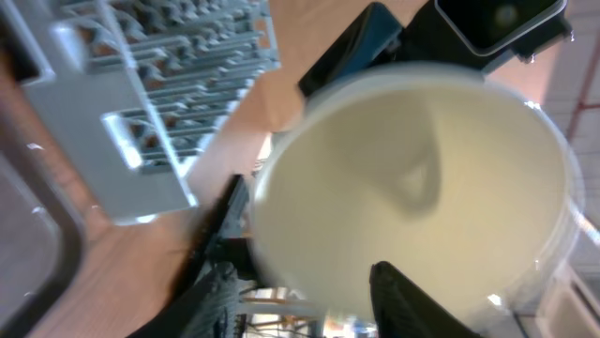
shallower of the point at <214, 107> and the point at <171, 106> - the point at <171, 106>
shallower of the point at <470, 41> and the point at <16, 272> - the point at <470, 41>
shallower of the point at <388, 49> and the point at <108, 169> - the point at <388, 49>
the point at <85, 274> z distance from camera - 286 millimeters
